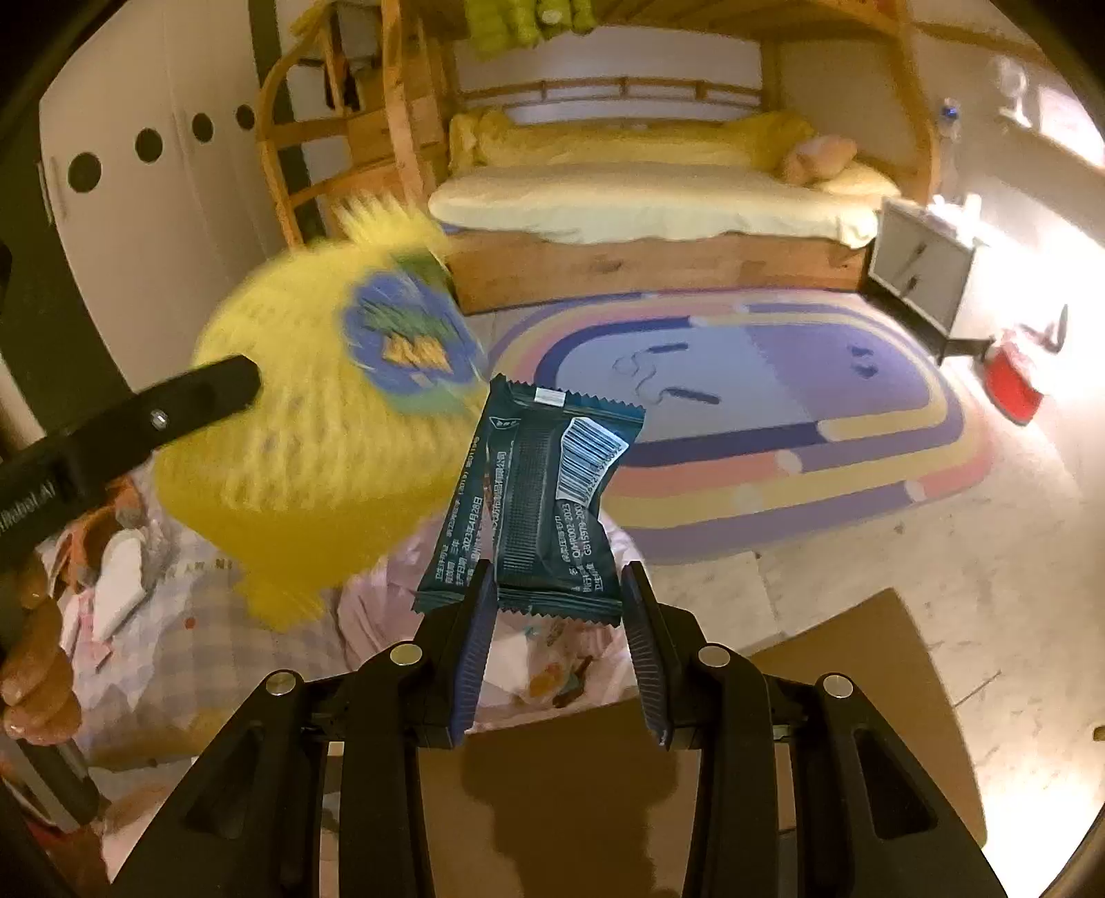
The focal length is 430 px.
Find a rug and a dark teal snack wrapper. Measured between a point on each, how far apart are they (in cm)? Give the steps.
Rug: at (795, 413), depth ≈ 83.2 cm
Dark teal snack wrapper: at (550, 450), depth ≈ 12.1 cm
Gap in the image plane ≈ 54.0 cm
Depth gap = 83.2 − 12.1 = 71.1 cm
Distance = √(gap in the image plane² + depth gap²) = √(54.0² + 71.1²) = 89.3 cm
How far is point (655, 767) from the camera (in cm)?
22.3
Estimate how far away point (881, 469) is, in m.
0.701
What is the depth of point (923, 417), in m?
0.779
